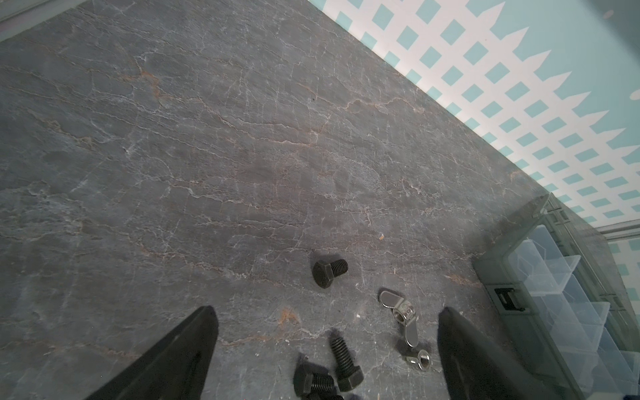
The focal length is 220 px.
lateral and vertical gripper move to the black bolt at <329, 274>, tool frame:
Right by 7 mm, down by 69 mm.
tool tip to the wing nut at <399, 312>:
176 mm.
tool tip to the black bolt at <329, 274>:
116 mm.
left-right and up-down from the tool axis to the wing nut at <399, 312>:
Right by 81 mm, down by 124 mm.
